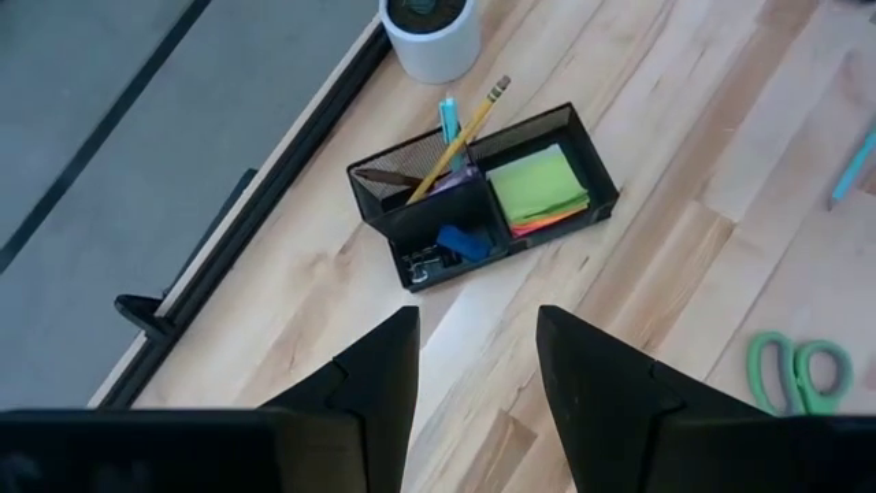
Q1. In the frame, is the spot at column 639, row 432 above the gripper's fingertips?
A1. no

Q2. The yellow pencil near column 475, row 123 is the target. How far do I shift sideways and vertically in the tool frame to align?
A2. 0.016 meters to the right; 0.030 meters up

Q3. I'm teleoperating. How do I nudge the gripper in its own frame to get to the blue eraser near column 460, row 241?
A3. 0.007 meters to the right; 0.082 meters down; 0.308 meters forward

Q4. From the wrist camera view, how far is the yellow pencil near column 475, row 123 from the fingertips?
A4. 0.265 meters

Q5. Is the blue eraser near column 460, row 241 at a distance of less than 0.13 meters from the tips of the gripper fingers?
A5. no

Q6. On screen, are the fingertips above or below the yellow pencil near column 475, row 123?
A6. below

